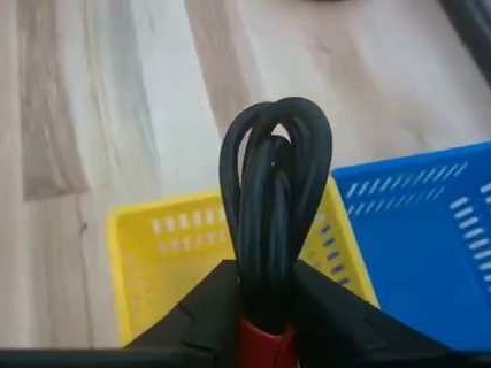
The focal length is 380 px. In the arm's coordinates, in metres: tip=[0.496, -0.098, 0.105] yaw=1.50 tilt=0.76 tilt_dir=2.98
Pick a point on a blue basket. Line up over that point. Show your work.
Blue basket: at (480, 277)
Spot straight below the gripper: (262, 273)
Error right in the image ≈ 0.157 m
Error up in the image ≈ 0.027 m
Image right, in the arm's axes = (cos(yaw), sin(yaw)) = (cos(1.50), sin(1.50)) = (0.071, 0.997)
Image up, in the arm's axes = (-sin(yaw), cos(yaw)) = (-0.997, 0.071)
Move = error right · image right + error up · image up = 0.157 · (0.071, 0.997) + 0.027 · (-0.997, 0.071) = (-0.016, 0.158) m
New position = tip + move = (0.496, -0.098) + (-0.016, 0.158) = (0.480, 0.060) m
Length of the move = √((-0.016)² + 0.158²) = 0.159 m
Lined up before moving (within 0.02 m)? 0.159 ≥ 0.02, so no
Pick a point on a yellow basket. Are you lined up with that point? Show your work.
Yellow basket: at (168, 235)
Spot straight below the gripper: (262, 273)
Error right in the image ≈ -0.035 m
Error up in the image ≈ 0.041 m
Image right, in the arm's axes = (cos(yaw), sin(yaw)) = (cos(1.50), sin(1.50)) = (0.071, 0.997)
Image up, in the arm's axes = (-sin(yaw), cos(yaw)) = (-0.997, 0.071)
Move = error right · image right + error up · image up = -0.035 · (0.071, 0.997) + 0.041 · (-0.997, 0.071) = (-0.043, -0.032) m
New position = tip + move = (0.496, -0.098) + (-0.043, -0.032) = (0.453, -0.130) m
Length of the move = √((-0.043)² + (-0.032)²) = 0.054 m
Lined up (within 0.02 m)? 0.054 ≥ 0.02, so no
